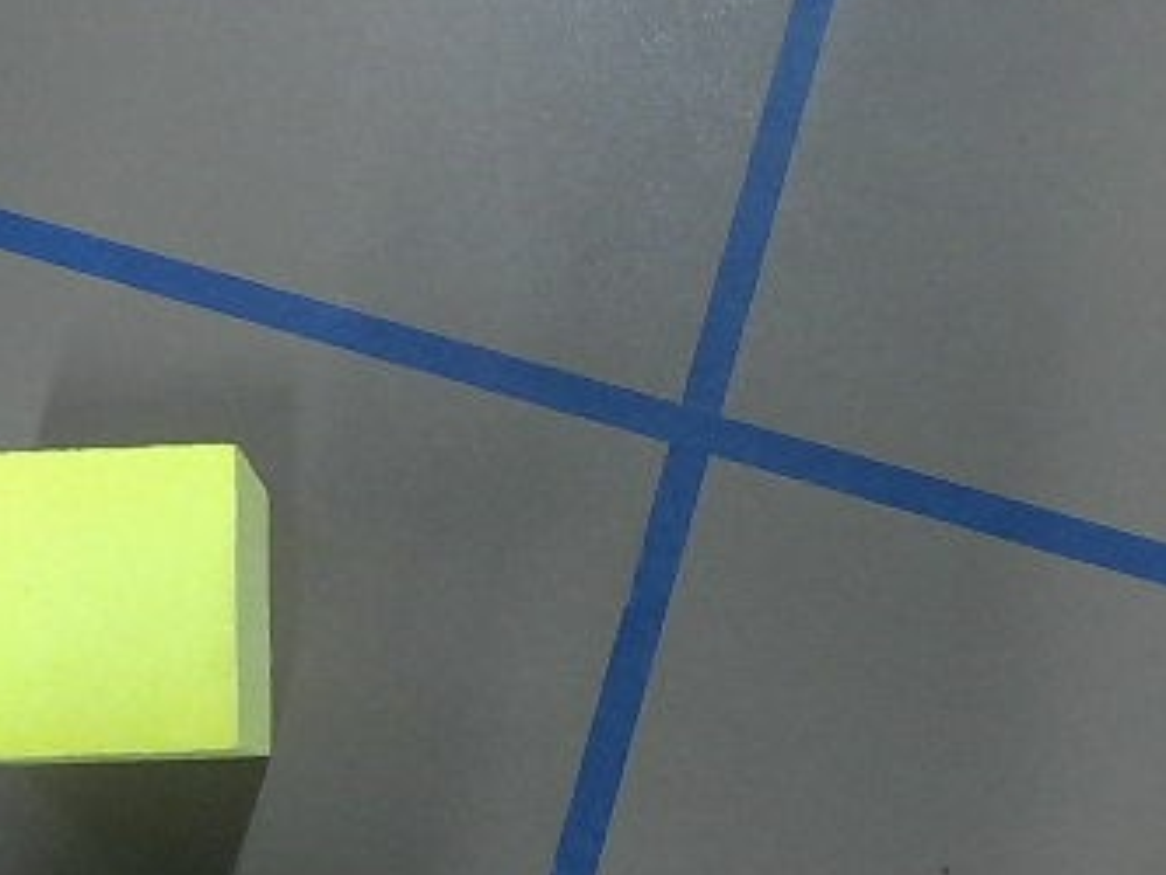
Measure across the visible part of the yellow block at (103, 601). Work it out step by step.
Physical span ≈ 6.2 cm
Edge pixels: (103, 449), (103, 757)
Span in the image = 757 - 449 = 308 px
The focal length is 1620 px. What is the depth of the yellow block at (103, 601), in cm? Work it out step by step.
Distance = focal length * physical span / span in the image = 1620 * 6.2 / 308 = 32.6 cm
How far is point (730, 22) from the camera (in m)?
0.42
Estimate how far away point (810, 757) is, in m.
0.38
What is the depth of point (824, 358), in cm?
39.8
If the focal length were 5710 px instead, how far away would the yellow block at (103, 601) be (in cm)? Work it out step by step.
Distance = focal length * physical span / span in the image = 5710 * 6.2 / 308 = 114.9 cm
